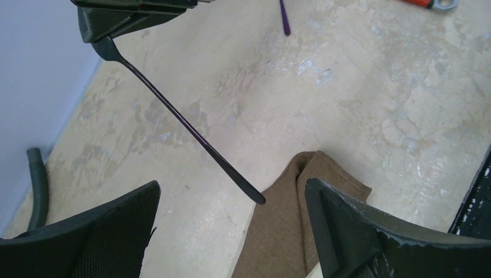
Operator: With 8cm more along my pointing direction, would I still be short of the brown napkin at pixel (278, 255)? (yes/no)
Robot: no
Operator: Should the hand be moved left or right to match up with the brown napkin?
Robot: right
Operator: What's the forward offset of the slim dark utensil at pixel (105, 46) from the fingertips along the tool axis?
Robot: roughly 9.1cm
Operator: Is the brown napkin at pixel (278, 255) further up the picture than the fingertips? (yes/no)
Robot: no
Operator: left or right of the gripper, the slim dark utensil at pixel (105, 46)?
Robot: left
